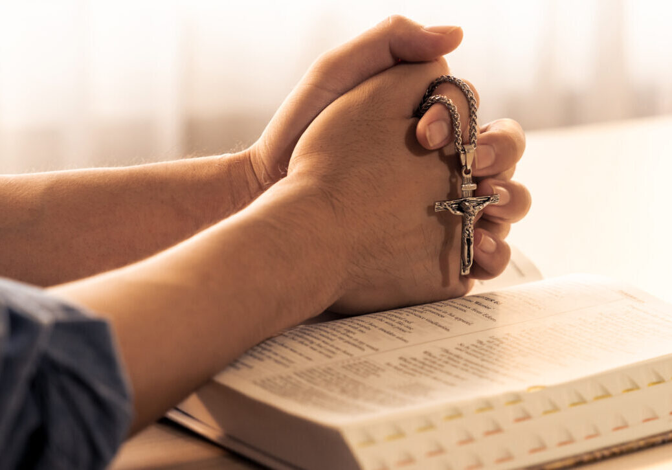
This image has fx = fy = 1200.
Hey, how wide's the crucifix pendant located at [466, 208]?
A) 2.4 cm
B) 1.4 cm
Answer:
A) 2.4 cm
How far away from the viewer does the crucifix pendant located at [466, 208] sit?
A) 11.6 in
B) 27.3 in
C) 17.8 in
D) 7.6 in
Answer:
C) 17.8 in
